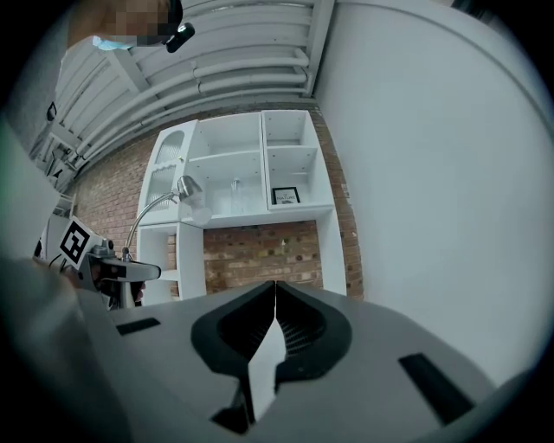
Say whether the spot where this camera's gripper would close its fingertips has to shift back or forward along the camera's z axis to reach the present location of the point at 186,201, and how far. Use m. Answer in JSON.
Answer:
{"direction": "forward", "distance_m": 0.167}

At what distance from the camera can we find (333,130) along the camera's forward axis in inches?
37.36

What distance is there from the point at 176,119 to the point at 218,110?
0.525 metres

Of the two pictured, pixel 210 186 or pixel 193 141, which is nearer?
pixel 193 141

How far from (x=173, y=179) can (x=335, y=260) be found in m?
0.867

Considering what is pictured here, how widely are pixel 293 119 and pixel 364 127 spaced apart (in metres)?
0.442

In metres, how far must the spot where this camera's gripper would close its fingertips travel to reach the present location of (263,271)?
0.717

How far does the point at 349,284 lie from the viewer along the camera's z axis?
30.04 inches

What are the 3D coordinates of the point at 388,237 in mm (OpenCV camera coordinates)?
(579, 94, 569)

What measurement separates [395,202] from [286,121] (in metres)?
0.776

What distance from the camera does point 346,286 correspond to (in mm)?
759

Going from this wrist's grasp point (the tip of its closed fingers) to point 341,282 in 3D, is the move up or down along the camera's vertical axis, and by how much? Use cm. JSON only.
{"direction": "down", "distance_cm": 21.7}

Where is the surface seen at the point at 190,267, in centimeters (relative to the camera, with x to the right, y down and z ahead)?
(-42.4, 23.3, 54.5)

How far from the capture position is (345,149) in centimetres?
84.8

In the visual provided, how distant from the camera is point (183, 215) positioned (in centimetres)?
52.6

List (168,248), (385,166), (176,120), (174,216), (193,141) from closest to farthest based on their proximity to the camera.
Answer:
(174,216)
(385,166)
(193,141)
(168,248)
(176,120)

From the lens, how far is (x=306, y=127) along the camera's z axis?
69.6cm

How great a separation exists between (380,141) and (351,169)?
30.1 centimetres

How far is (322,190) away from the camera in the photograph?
0.613 meters

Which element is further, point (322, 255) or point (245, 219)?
point (322, 255)

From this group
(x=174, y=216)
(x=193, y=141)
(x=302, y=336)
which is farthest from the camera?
(x=193, y=141)

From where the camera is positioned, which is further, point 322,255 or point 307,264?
point 307,264

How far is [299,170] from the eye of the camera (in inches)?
31.44

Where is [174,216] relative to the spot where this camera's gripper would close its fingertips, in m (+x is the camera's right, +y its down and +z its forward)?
(-0.453, -0.067, 0.383)

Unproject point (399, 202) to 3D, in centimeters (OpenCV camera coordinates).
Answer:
(57.3, -8.0, 48.7)

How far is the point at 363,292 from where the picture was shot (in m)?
0.752

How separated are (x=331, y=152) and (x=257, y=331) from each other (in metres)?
1.185
